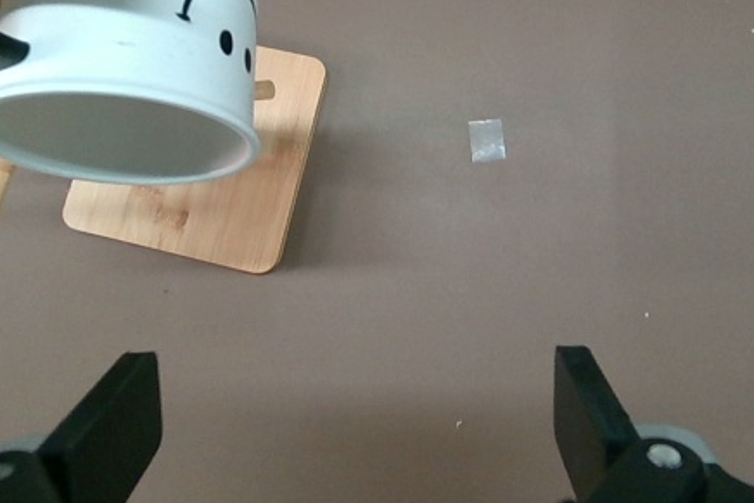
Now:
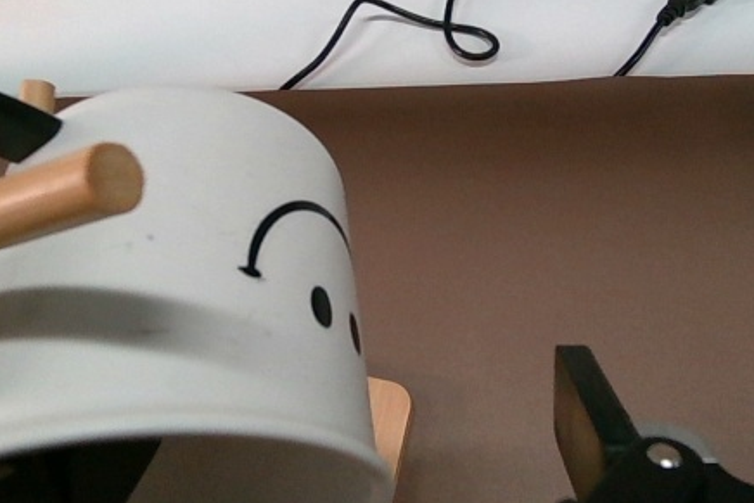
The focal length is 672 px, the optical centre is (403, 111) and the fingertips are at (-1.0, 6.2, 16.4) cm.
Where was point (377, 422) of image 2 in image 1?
[300, 84]
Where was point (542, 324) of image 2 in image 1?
[431, 16]
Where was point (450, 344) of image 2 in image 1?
[358, 29]
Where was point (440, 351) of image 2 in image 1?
[350, 34]
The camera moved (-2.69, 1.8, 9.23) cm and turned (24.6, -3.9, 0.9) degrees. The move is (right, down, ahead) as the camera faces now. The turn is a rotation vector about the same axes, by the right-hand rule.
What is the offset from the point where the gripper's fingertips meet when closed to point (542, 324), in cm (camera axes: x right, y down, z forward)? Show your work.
Same point in image 1: (431, 16)
Lens distortion: small
Without the rotation = (431, 16) rotated by (-24.6, 3.9, -0.9) degrees = (480, 310)
Disparity in x = 480 - 542 = -62 px
Pixels from centre = 480 - 403 = 77 px
Depth = (focal length * move right - pixels from centre * move ahead) / disparity = (672 * (-2.69) - 77 * 9.23) / (-62) = (-1807.68 - 710.71) / (-62) = -2518.39 / (-62) = 40.6 cm
Right of the camera = (x - centre x) * depth / focal length = (542 - 403) * 40.6 / 672 = 8.4 cm
Down from the camera = (y - centre y) * depth / focal length = (324 - 111) * 40.6 / 672 = 12.9 cm
From the fingertips = (right, down, depth) - fingertips = (8.4, 12.9, 40.6) - (-1.0, 6.2, 16.4) = (9.4, 6.7, 24.2) cm
Between the fingers? no
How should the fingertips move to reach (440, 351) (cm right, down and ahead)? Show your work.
Same point in image 1: (350, 34)
Lens distortion: small
Without the rotation = (350, 34) rotated by (-24.6, 3.9, -0.9) degrees = (396, 331)
Disparity in x = 396 - 440 = -44 px
Pixels from centre = 396 - 403 = -7 px
Depth = (focal length * move right - pixels from centre * move ahead) / disparity = (672 * (-2.69) - (-7) * 9.23) / (-44) = (-1807.68 - (-64.61)) / (-44) = -1743.07 / (-44) = 39.6 cm
Right of the camera = (x - centre x) * depth / focal length = (440 - 403) * 39.6 / 672 = 2.2 cm
Down from the camera = (y - centre y) * depth / focal length = (351 - 111) * 39.6 / 672 = 14.1 cm
From the fingertips = (right, down, depth) - fingertips = (2.2, 14.1, 39.6) - (-1.0, 6.2, 16.4) = (3.2, 7.9, 23.2) cm
Between the fingers? no
